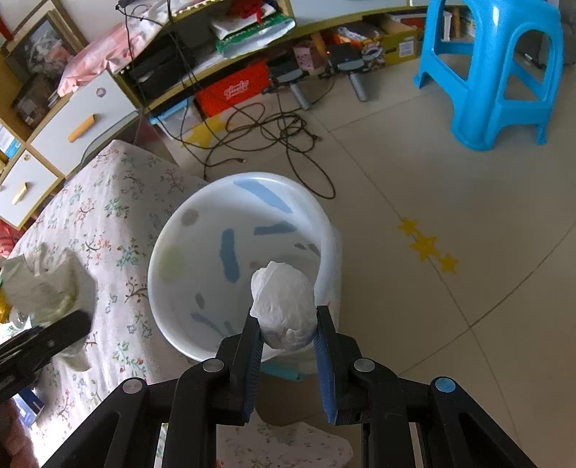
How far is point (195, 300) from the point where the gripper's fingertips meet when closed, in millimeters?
187

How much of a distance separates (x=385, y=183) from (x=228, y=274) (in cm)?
42.4

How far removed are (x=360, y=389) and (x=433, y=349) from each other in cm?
44.2

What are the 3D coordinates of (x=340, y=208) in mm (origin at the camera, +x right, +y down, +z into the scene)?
(124, -75, 556)

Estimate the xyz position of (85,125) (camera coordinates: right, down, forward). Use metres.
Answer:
(-0.655, -0.380, 0.557)

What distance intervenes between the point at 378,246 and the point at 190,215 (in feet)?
1.25

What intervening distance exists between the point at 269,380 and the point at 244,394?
438 millimetres

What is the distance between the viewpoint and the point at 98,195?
31.0 cm

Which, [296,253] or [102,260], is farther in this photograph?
[296,253]

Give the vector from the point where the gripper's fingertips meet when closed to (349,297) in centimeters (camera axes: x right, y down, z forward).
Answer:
(12.2, 7.2, 34.2)

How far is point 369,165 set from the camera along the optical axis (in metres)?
0.59

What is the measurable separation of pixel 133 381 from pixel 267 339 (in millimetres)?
57

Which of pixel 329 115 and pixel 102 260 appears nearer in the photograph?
pixel 102 260

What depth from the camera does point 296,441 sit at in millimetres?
265

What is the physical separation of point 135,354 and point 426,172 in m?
0.67

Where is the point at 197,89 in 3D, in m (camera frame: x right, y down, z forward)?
(-0.298, -0.517, 0.698)

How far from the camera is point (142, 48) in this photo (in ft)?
1.56

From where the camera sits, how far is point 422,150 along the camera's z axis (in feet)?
1.88

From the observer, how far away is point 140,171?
13.90 inches

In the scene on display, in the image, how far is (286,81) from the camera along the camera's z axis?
0.68 metres

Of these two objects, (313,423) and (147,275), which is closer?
(147,275)

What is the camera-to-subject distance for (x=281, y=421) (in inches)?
15.72

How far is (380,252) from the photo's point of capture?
49.2 centimetres

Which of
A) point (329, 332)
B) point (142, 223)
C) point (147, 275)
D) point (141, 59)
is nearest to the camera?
point (329, 332)

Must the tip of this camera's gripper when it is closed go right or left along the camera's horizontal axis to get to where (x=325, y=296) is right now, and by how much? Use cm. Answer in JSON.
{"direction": "right", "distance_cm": 2.9}

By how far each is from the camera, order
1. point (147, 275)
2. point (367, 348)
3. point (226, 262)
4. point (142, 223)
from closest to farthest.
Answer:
1. point (147, 275)
2. point (142, 223)
3. point (226, 262)
4. point (367, 348)

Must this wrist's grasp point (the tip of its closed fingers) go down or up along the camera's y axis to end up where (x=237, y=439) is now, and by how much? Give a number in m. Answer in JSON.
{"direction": "down", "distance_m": 0.161}
